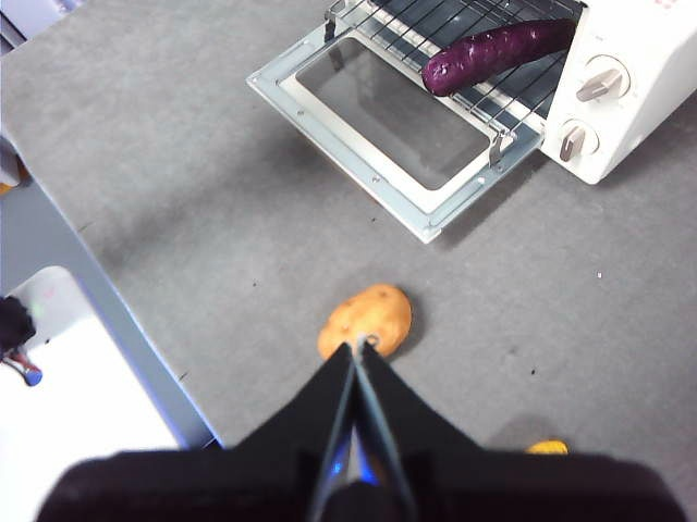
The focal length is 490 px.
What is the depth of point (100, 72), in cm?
64.7
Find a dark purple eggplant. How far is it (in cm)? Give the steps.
Location: (477, 57)
Endpoints: (423, 79), (571, 21)
Span in the image = √((571 - 423)² + (79 - 21)²) = 159 px
Physical span ≈ 14.8 cm
Distance from the camera = focal length × physical span / span in the image = 490 × 14.8 / 159 = 45.6 cm
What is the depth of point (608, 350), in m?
0.442
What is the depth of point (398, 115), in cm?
56.7
